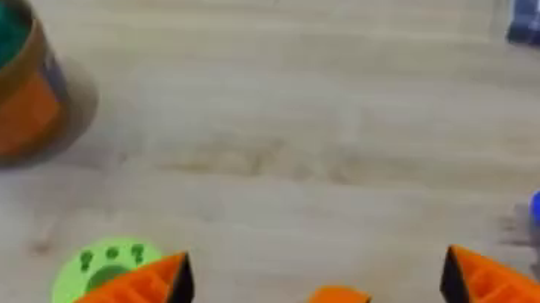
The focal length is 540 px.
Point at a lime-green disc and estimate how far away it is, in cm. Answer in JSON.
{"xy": [114, 254], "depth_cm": 41.7}
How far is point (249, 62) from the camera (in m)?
0.531
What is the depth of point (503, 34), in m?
0.547
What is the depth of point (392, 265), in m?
0.426
